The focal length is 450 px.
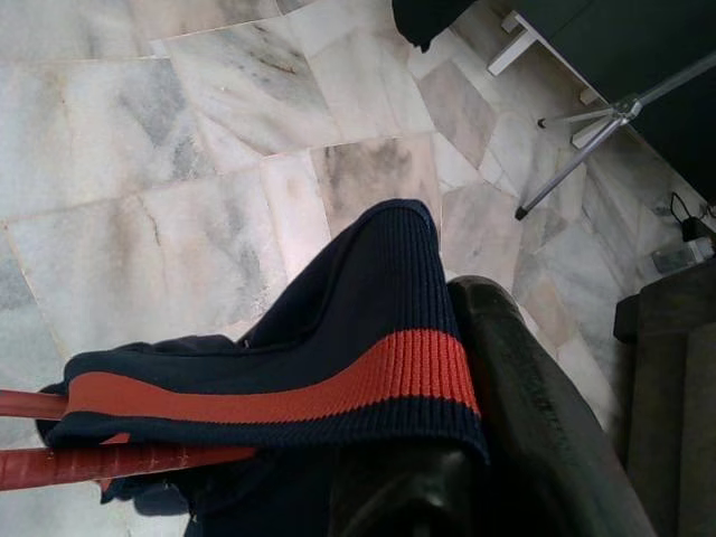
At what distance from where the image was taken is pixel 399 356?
0.063 metres

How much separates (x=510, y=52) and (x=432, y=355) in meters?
1.530

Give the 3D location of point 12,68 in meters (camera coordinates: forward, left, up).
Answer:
(0.796, 0.611, 0.347)

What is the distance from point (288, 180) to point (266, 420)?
3.085 ft

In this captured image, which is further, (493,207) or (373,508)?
(493,207)

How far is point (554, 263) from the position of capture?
1.333 m

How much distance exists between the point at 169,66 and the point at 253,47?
0.673ft

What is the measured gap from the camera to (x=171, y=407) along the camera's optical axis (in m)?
0.111

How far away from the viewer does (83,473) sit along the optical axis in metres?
0.115

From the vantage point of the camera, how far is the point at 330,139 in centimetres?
106.7

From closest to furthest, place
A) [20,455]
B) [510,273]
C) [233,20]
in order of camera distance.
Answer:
1. [20,455]
2. [233,20]
3. [510,273]

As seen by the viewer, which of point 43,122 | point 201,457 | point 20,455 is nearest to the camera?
point 20,455

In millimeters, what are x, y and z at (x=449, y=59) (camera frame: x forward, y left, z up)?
(1368, -274, 623)

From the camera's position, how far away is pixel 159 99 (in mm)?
898

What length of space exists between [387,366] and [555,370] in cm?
2.4

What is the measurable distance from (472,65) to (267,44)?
68.3 centimetres

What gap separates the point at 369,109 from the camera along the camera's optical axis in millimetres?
1154

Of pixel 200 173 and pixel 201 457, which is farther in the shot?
pixel 200 173

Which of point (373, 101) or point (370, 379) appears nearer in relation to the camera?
point (370, 379)

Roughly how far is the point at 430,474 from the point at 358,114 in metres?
1.143

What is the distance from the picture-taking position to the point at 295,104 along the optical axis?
104.7 cm

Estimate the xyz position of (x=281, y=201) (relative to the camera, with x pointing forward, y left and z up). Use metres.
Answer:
(0.960, 0.165, 0.134)

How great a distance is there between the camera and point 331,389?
0.223 ft
